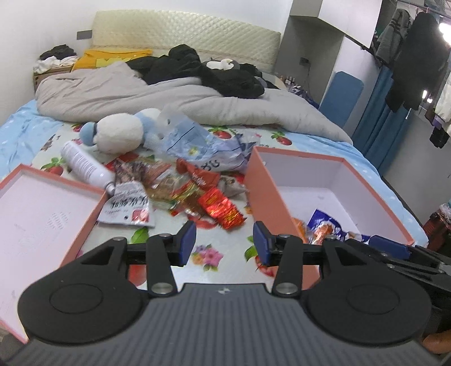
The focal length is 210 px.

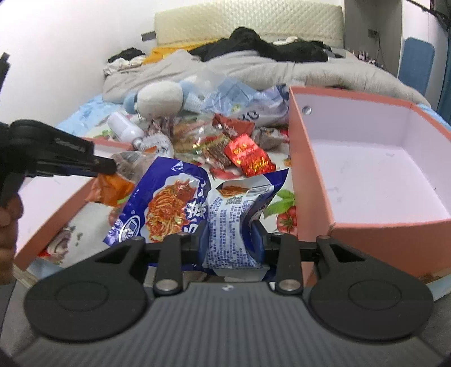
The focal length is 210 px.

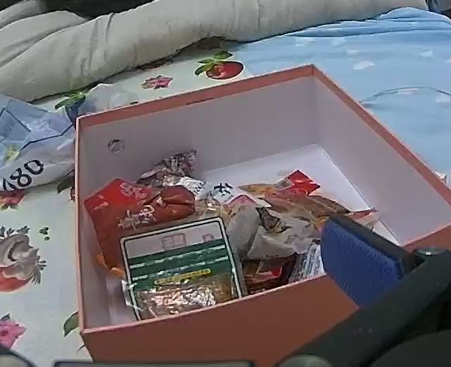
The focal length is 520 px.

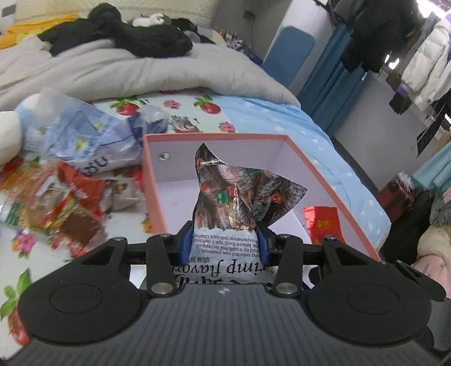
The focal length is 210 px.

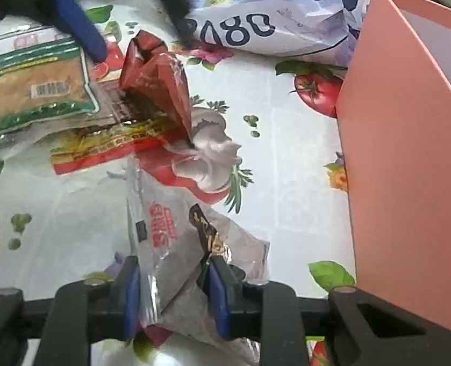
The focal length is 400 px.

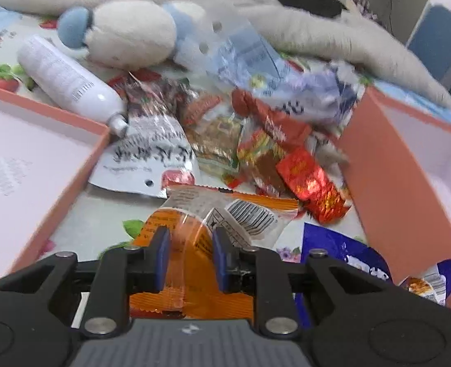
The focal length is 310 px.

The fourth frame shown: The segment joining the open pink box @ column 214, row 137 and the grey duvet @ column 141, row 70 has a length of 39.6 cm.
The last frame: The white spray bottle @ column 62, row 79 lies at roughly 31.8 cm from the camera.
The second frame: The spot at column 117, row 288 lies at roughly 4.9 cm from the camera.
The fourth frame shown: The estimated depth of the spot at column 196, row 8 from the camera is 139.5 cm.
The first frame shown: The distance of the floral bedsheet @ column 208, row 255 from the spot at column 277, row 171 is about 29.7 cm.
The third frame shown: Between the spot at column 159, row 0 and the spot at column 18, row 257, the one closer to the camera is the spot at column 18, row 257.
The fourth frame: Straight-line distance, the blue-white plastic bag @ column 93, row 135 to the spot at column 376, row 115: 230.2 cm.
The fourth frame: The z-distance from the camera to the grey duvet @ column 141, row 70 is 55.7 cm.
